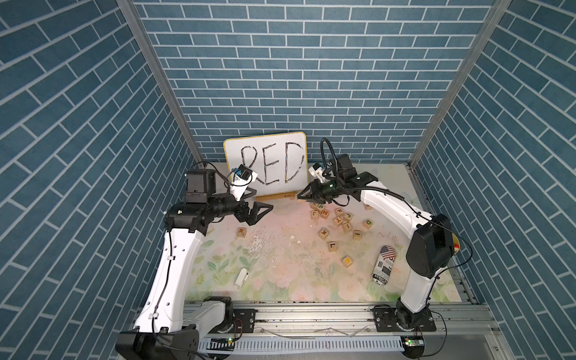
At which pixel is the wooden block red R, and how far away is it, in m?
(241, 232), 0.938 m
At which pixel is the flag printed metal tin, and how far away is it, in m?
(385, 261), 0.858 m
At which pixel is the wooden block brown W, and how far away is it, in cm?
(323, 232), 93.8 cm
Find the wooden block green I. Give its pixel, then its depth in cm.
(357, 234), 93.8 cm
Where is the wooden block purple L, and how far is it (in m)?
(332, 246), 0.895 m
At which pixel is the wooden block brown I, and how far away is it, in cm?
(346, 227), 96.0 cm
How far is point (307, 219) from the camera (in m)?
1.01
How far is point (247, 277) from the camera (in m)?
0.84
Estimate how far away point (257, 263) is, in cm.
88.2
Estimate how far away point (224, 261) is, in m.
0.89
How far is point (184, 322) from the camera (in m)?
0.49
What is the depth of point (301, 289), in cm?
81.6
